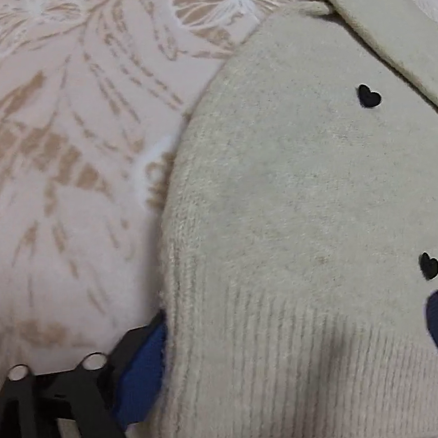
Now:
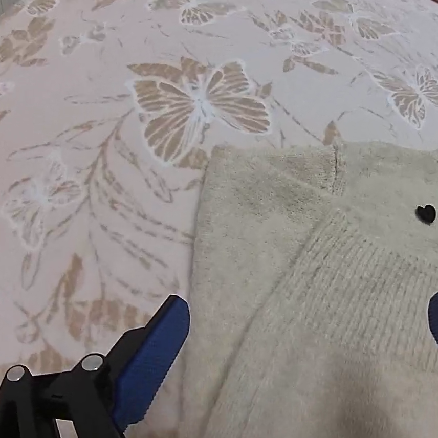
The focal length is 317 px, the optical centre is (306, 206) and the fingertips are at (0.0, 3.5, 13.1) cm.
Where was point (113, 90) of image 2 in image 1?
out of view
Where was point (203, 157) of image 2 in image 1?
[224, 38]
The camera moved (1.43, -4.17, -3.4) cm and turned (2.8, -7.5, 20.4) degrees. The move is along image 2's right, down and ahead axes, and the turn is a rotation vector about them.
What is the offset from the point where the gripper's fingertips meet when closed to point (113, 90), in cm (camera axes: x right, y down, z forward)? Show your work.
Same point in image 1: out of view, so can't triangulate
Estimated depth ≈ 22.4 cm
Right of the camera ≈ -16.7 cm
Down from the camera ≈ -10.1 cm
From the fingertips = (right, down, depth) − fingertips = (-16.7, -10.1, 22.4) − (0.0, 3.5, 13.1) = (-16.7, -13.6, 9.3) cm
Would closing now pinch that exact spot? no
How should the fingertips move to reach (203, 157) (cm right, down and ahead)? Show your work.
Same point in image 1: (224, 38)
Lens distortion: too large to triangulate
Estimated depth ≈ 22.0 cm
Right of the camera ≈ -7.5 cm
Down from the camera ≈ -3.6 cm
From the fingertips = (right, down, depth) − fingertips = (-7.5, -3.6, 22.0) − (0.0, 3.5, 13.1) = (-7.5, -7.1, 8.9) cm
Would closing now pinch that exact spot? no
